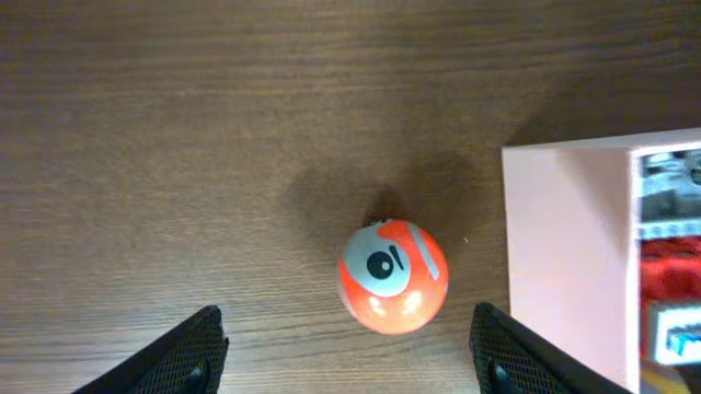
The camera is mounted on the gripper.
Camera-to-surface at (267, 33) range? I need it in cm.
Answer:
approx. 21.0cm
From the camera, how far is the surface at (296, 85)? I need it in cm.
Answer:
approx. 21.4cm
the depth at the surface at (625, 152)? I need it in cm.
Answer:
approx. 11.2cm
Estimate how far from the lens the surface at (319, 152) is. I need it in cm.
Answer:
approx. 21.8cm
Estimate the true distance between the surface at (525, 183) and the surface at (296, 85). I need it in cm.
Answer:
approx. 14.0cm
